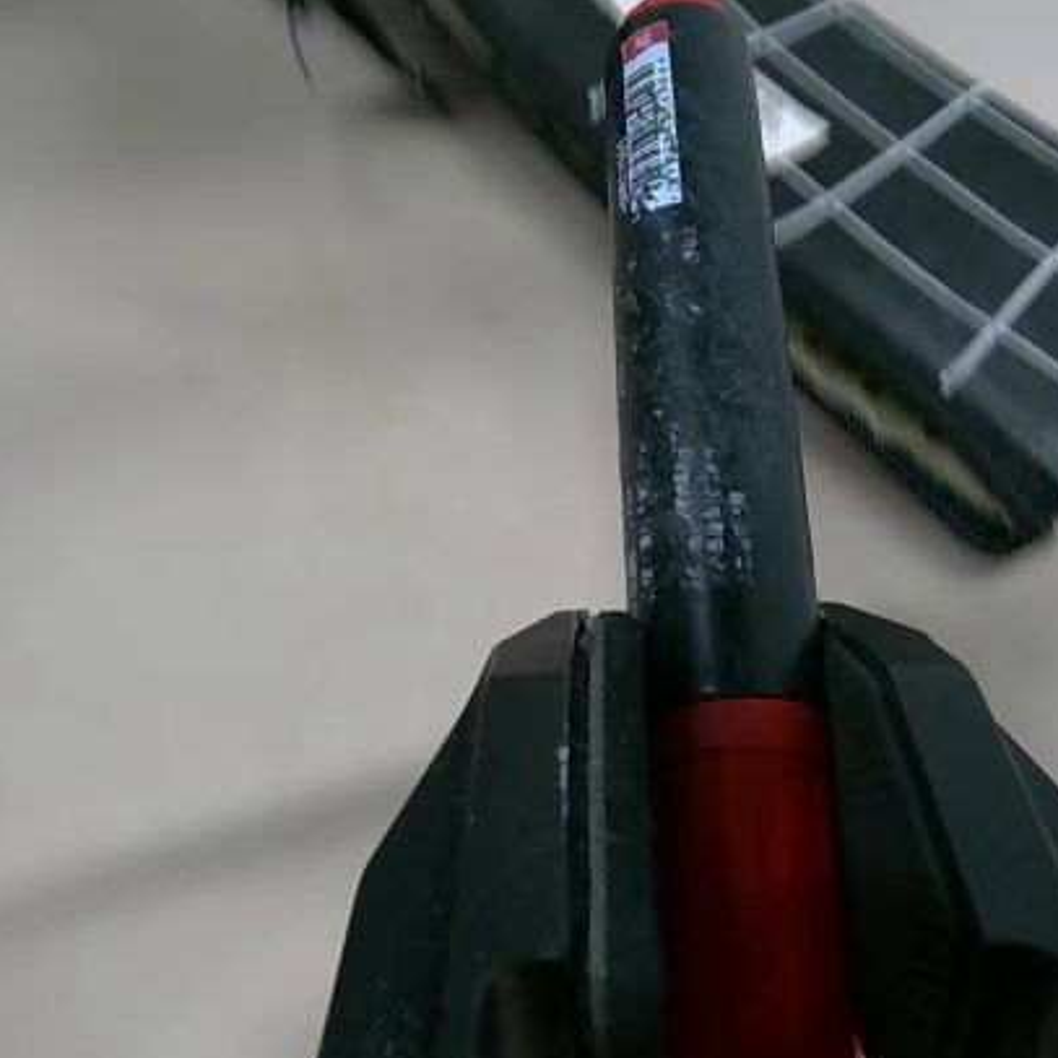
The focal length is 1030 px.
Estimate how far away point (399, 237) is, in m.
0.205
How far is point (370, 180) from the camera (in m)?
0.212
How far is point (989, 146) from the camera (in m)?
0.226
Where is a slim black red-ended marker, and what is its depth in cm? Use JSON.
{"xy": [762, 1056], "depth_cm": 7.2}
